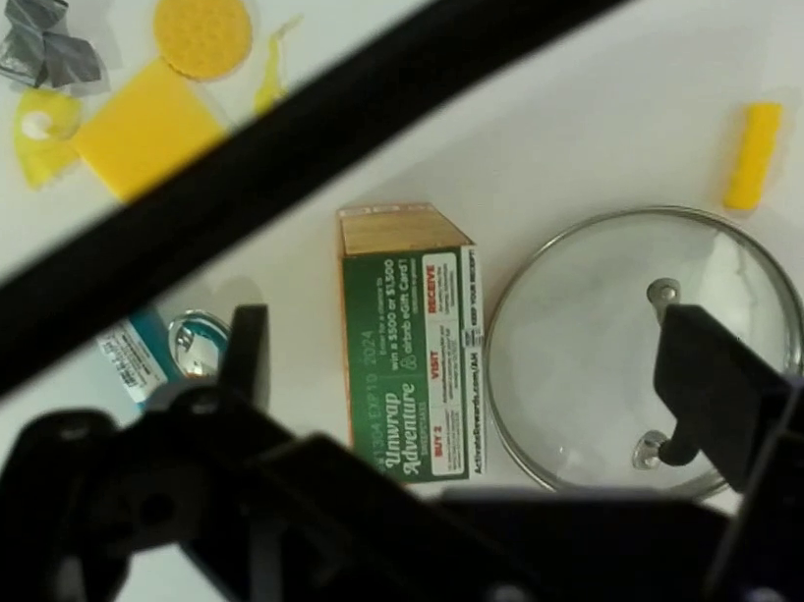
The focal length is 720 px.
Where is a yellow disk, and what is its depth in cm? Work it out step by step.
Position in the image: (201, 27)
Endpoints: (156, 47), (246, 11)
Span in pixels = √((246 - 156)² + (47 - 11)²) = 97 px
Physical span ≈ 4.8 cm
Distance from the camera = focal length × physical span / span in pixels = 720 × 4.8 / 97 = 35.6 cm
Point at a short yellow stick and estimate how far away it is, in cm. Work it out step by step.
Position in the image: (753, 156)
Endpoints: (740, 209), (767, 102)
Span in pixels = √((767 - 740)² + (209 - 102)²) = 110 px
Physical span ≈ 5.3 cm
Distance from the camera = focal length × physical span / span in pixels = 720 × 5.3 / 110 = 34.7 cm
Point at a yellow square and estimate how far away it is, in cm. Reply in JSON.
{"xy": [154, 126], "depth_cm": 36.4}
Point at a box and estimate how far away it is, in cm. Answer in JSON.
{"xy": [410, 357], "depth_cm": 26.3}
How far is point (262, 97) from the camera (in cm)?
36.2
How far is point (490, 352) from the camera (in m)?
0.39
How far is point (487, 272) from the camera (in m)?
0.38
